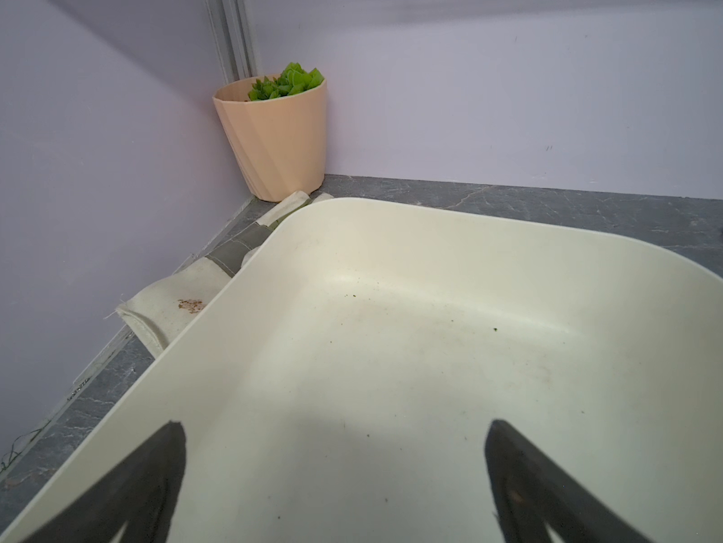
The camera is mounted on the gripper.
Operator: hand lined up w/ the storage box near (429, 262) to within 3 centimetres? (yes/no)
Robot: No
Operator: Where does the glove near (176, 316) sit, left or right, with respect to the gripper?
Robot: Left
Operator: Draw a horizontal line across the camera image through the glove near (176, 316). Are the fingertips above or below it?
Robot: Below
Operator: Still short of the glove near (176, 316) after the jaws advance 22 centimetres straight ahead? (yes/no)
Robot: No
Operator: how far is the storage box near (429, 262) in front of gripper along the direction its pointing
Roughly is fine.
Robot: 0.16 metres
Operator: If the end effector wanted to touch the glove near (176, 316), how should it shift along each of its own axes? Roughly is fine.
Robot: Left by 0.13 metres / down by 0.06 metres / forward by 0.15 metres
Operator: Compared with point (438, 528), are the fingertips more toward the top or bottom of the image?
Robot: Top
